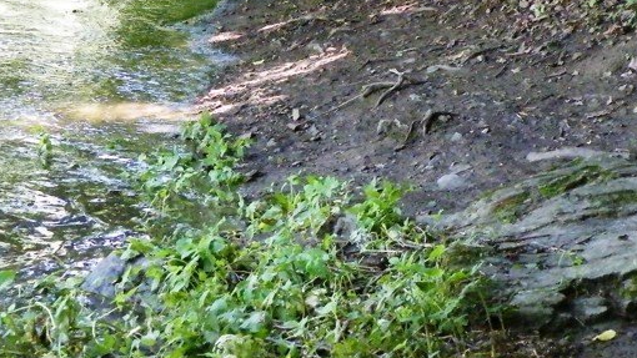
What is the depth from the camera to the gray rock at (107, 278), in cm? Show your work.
Opposite edges: (116, 254), (97, 295)
Actual span across the view ≈ 23.7 cm
Span in the image = sqrt((116 - 97)^2 + (295 - 254)^2) = 45 px
Focal length ≈ 990 px
Distance = focal length * actual span / span in the image = 990 * 23.7 / 45 = 521.4 cm
